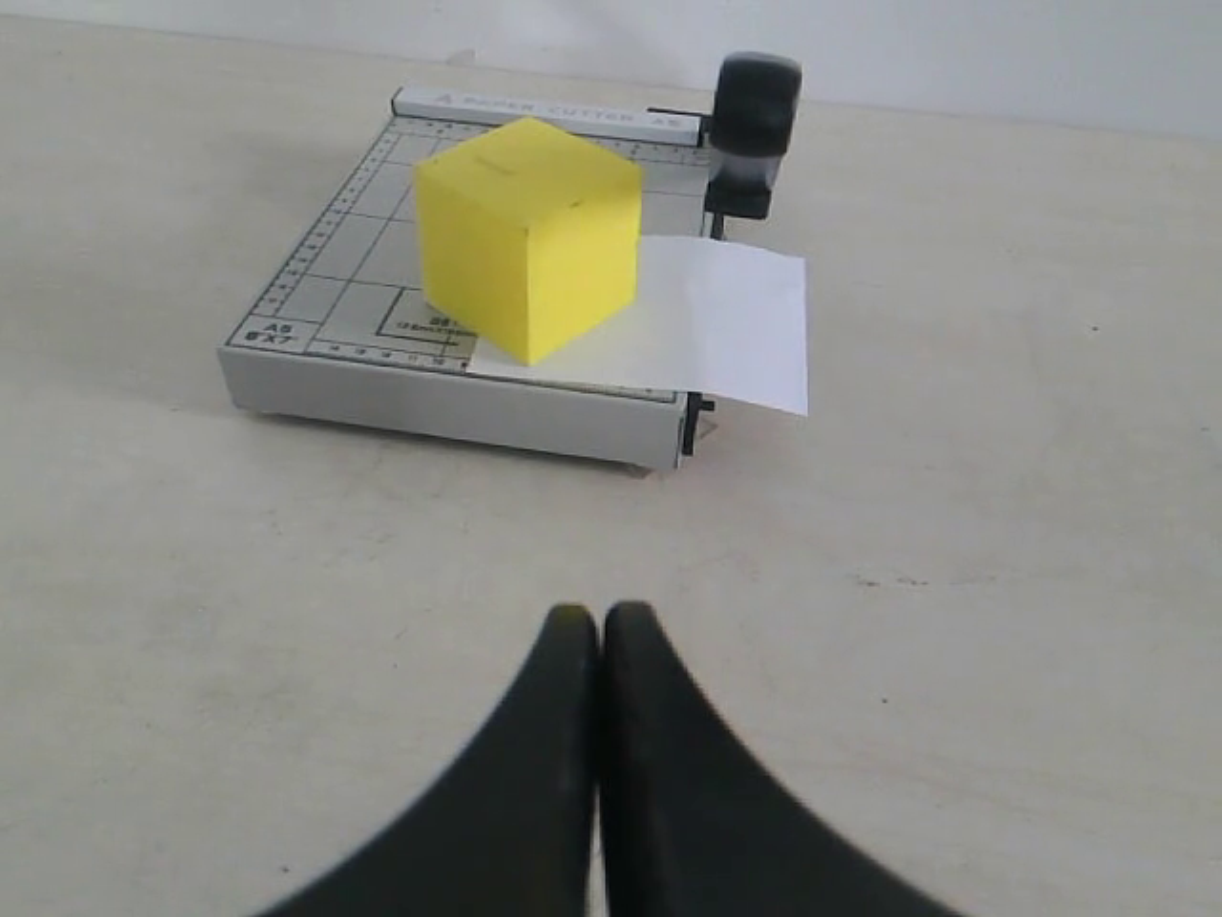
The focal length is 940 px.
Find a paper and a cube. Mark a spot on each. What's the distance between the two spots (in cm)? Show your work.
Paper: at (715, 319), depth ≈ 38.0 cm
Cube: at (527, 211), depth ≈ 32.2 cm
Offset across the image ≈ 7.8 cm
Depth offset = 38.0 - 32.2 = 5.8 cm
Straight-line distance = √(offset across the image² + depth offset²) = √(7.8² + 5.8²) = 9.7 cm
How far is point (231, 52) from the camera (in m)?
0.651
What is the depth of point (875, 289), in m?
0.465
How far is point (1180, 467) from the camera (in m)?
0.378
